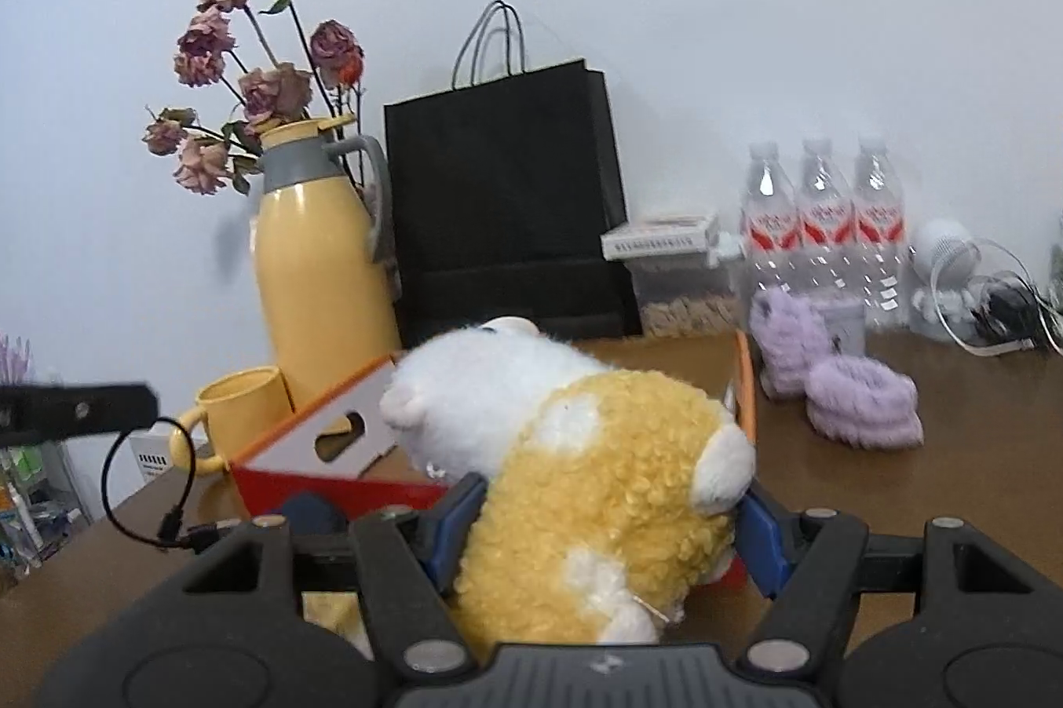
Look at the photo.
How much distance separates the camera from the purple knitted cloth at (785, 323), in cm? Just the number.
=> 47.1
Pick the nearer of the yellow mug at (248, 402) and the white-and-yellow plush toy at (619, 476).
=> white-and-yellow plush toy
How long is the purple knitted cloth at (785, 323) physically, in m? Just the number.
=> 0.094
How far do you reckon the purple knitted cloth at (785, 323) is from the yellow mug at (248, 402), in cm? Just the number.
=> 48.5
